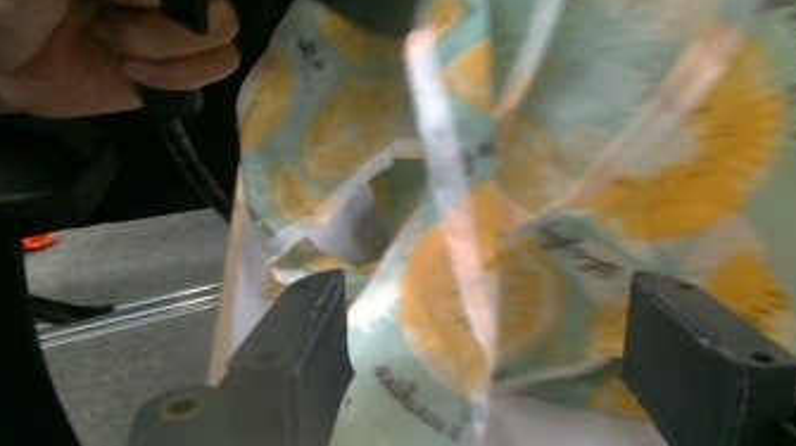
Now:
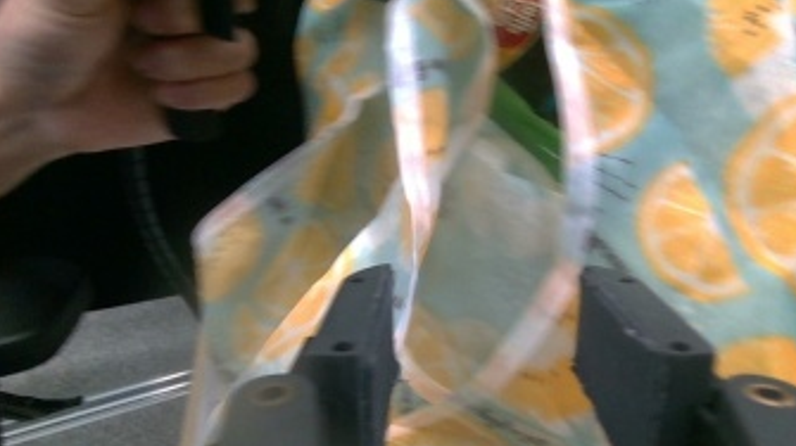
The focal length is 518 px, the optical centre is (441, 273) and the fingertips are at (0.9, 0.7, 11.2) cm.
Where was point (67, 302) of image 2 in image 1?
[85, 173]
